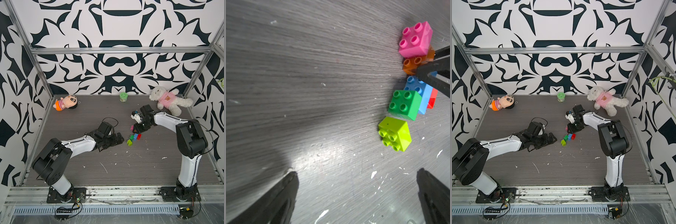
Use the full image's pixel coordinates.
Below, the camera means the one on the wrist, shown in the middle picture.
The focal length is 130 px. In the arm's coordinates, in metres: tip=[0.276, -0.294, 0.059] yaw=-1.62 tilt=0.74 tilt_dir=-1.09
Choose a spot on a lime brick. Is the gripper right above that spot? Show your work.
Lime brick: at (397, 129)
Where the gripper would land: (331, 156)
Offset right in the picture ≈ 0.068 m
Offset up in the picture ≈ 0.021 m
Picture right, in the arm's axes = (cos(yaw), sin(yaw)) = (cos(-1.62), sin(-1.62)) = (-0.049, -0.999)
Picture up, in the arm's axes = (-sin(yaw), cos(yaw)) = (0.999, -0.049)
Move = offset right × picture right + offset up × picture up = 0.068 × (-0.049, -0.999) + 0.021 × (0.999, -0.049) = (0.018, -0.069) m
Goal = tip + move = (0.276, -0.294) + (0.018, -0.069) = (0.294, -0.363) m
Distance to move = √(0.018² + (-0.069)²) = 0.071 m
Lined up (within 0.02 m)? 0.071 ≥ 0.02, so no
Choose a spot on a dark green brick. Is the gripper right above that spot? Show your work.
Dark green brick: at (403, 104)
Where the gripper would land: (331, 156)
Offset right in the picture ≈ 0.085 m
Offset up in the picture ≈ 0.047 m
Picture right, in the arm's axes = (cos(yaw), sin(yaw)) = (cos(-1.62), sin(-1.62)) = (-0.049, -0.999)
Picture up, in the arm's axes = (-sin(yaw), cos(yaw)) = (0.999, -0.049)
Move = offset right × picture right + offset up × picture up = 0.085 × (-0.049, -0.999) + 0.047 × (0.999, -0.049) = (0.043, -0.087) m
Goal = tip + move = (0.276, -0.294) + (0.043, -0.087) = (0.319, -0.381) m
Distance to move = √(0.043² + (-0.087)²) = 0.097 m
Lined up (within 0.02 m)? 0.097 ≥ 0.02, so no
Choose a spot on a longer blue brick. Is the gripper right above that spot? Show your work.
Longer blue brick: at (424, 101)
Where the gripper would land: (331, 156)
Offset right in the picture ≈ 0.119 m
Offset up in the picture ≈ 0.050 m
Picture right, in the arm's axes = (cos(yaw), sin(yaw)) = (cos(-1.62), sin(-1.62)) = (-0.049, -0.999)
Picture up, in the arm's axes = (-sin(yaw), cos(yaw)) = (0.999, -0.049)
Move = offset right × picture right + offset up × picture up = 0.119 × (-0.049, -0.999) + 0.050 × (0.999, -0.049) = (0.044, -0.121) m
Goal = tip + move = (0.276, -0.294) + (0.044, -0.121) = (0.320, -0.415) m
Distance to move = √(0.044² + (-0.121)²) = 0.129 m
Lined up (within 0.02 m)? 0.129 ≥ 0.02, so no
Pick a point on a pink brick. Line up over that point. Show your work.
Pink brick: at (415, 38)
Where the gripper would land: (331, 156)
Offset right in the picture ≈ 0.100 m
Offset up in the picture ≈ 0.121 m
Picture right, in the arm's axes = (cos(yaw), sin(yaw)) = (cos(-1.62), sin(-1.62)) = (-0.049, -0.999)
Picture up, in the arm's axes = (-sin(yaw), cos(yaw)) = (0.999, -0.049)
Move = offset right × picture right + offset up × picture up = 0.100 × (-0.049, -0.999) + 0.121 × (0.999, -0.049) = (0.116, -0.106) m
Goal = tip + move = (0.276, -0.294) + (0.116, -0.106) = (0.392, -0.400) m
Distance to move = √(0.116² + (-0.106)²) = 0.157 m
Already lined up (within 0.02 m)? 0.157 ≥ 0.02, so no
